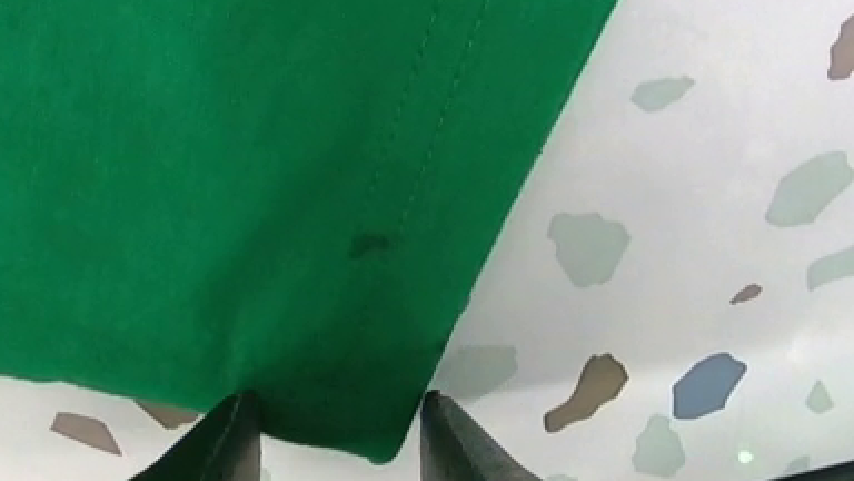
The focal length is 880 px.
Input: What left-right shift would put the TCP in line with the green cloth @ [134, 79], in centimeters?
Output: Left by 2.8 cm.
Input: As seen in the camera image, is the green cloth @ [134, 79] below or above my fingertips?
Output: Above.
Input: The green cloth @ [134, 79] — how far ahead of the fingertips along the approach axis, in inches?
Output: 0.8 in.
